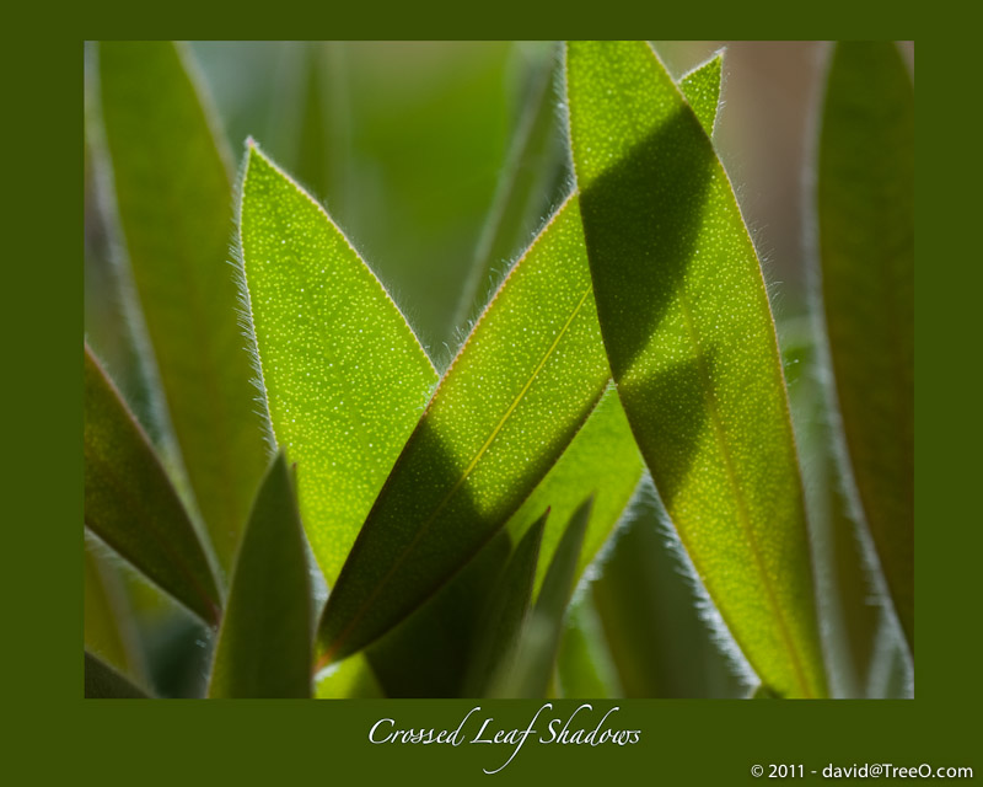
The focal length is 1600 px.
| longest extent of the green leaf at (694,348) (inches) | 2 |
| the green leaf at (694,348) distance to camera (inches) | 5 |
